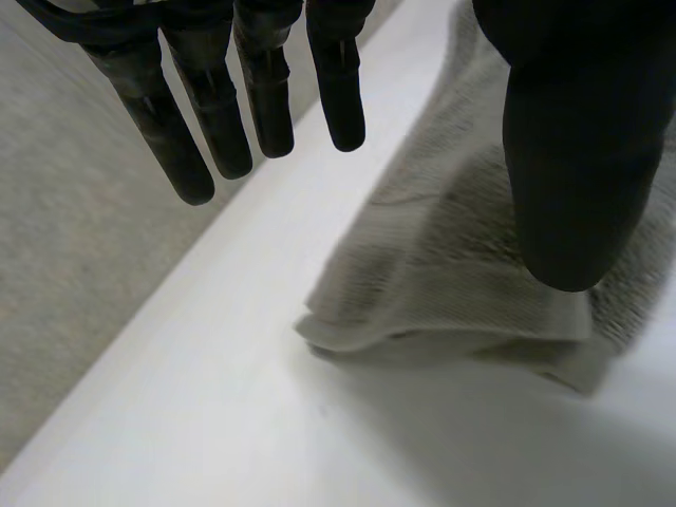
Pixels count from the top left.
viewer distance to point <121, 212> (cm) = 62.6
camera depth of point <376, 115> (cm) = 47.8
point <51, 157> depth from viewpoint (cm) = 57.1
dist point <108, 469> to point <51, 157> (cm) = 43.8
